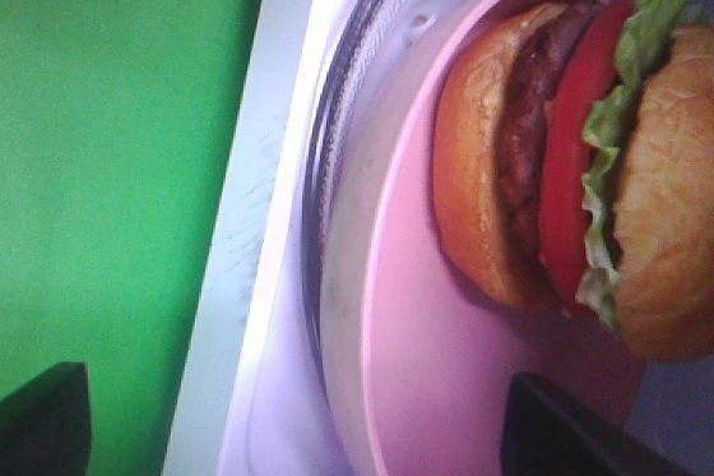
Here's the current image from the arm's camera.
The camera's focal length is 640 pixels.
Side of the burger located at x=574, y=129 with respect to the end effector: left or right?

right

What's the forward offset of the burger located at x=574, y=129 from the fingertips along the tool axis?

6.4 centimeters

